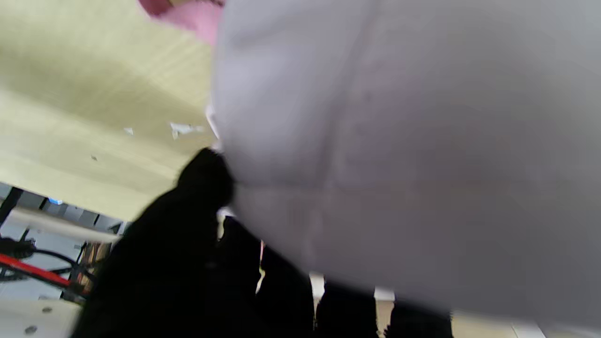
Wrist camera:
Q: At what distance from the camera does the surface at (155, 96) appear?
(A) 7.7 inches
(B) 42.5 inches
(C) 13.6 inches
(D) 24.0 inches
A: (A)
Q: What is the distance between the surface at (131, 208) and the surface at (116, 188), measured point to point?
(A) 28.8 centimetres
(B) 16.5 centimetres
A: (B)
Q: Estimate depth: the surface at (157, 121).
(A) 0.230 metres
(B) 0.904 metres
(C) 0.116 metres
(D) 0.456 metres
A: (A)
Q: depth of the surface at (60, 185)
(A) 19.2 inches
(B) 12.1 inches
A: (A)
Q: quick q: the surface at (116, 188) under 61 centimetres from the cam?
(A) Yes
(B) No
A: (A)
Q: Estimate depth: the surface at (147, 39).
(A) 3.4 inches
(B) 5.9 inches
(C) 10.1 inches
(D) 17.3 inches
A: (B)
